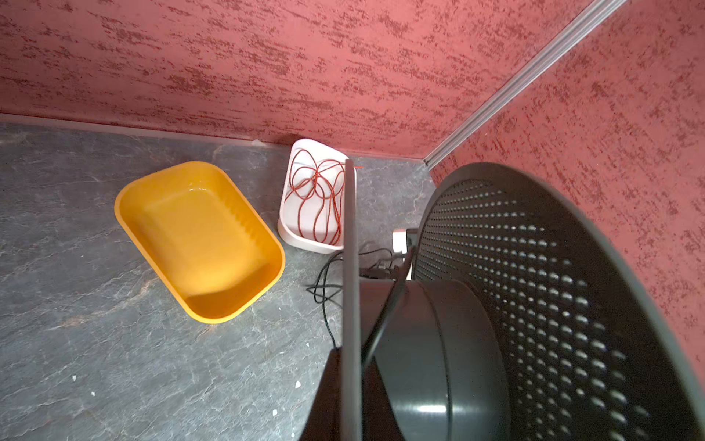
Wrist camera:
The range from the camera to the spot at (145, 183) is 38.3 cm.
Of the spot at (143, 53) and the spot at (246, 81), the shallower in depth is the spot at (143, 53).
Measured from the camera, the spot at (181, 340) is 37.4 cm away.
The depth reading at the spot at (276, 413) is 39.3 cm.
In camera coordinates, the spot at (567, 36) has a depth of 59.7 cm.
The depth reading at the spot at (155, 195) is 41.4 cm.
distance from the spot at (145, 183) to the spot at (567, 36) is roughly 93.9 cm
